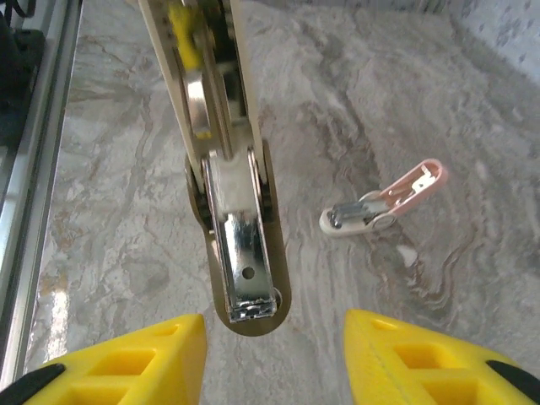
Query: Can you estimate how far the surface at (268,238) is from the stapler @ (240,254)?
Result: 1.1 centimetres.
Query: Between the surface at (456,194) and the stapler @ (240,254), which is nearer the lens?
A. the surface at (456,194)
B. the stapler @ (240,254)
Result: B
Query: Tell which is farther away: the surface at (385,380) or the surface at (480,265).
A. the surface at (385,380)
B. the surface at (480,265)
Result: B
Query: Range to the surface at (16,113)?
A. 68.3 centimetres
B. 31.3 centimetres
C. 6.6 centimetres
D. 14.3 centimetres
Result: B
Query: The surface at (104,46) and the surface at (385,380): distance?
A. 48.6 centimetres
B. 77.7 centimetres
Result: A
